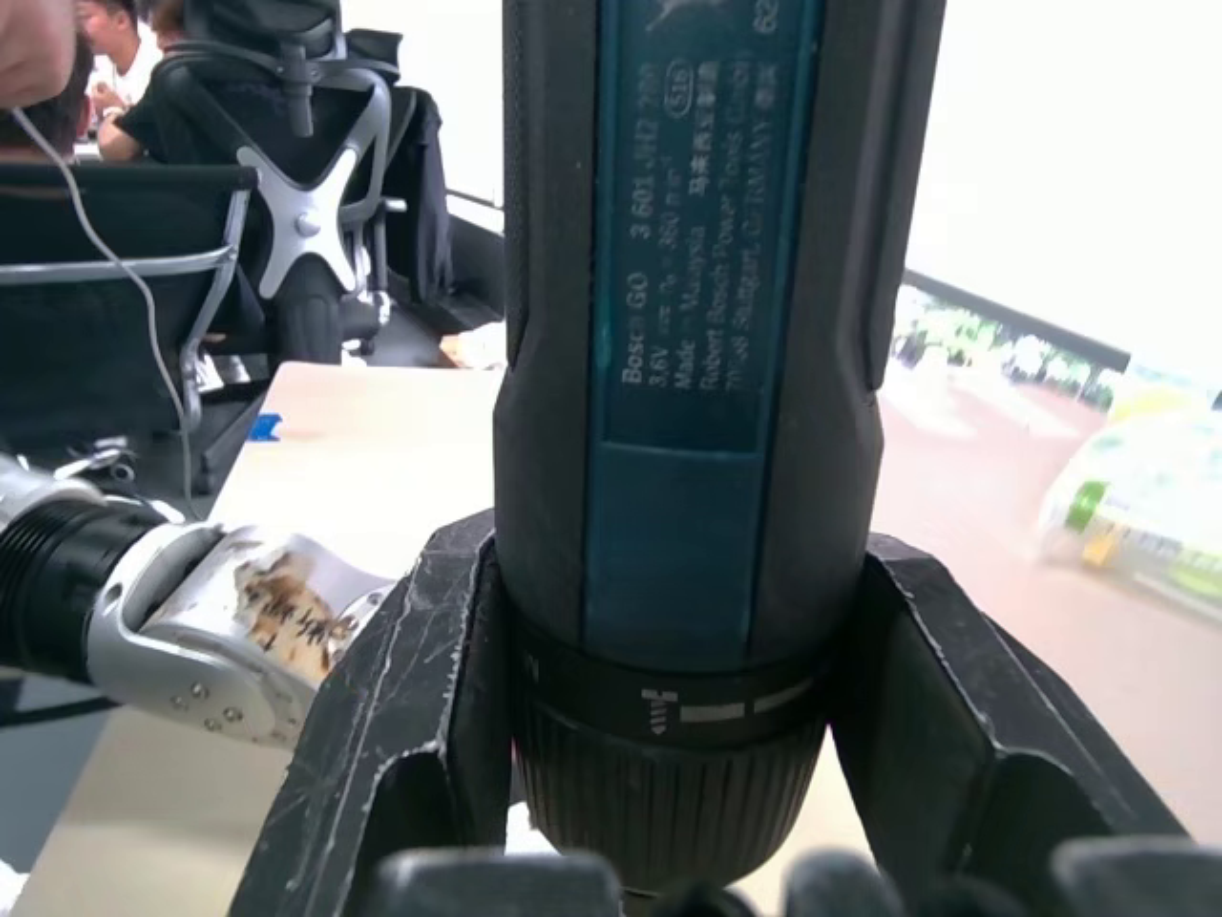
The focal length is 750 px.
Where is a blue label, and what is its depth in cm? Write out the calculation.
Location: (707, 90)
Edge pixels: (597, 319), (781, 337)
Span in the image = √((781 − 597)² + (337 − 319)²) = 185 px
True span ≈ 1.5 cm
Depth = focal length × true span / span in the image = 750 × 1.5 / 185 = 6.1 cm
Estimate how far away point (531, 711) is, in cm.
7.7
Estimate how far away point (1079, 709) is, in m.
0.060
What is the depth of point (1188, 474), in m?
0.492
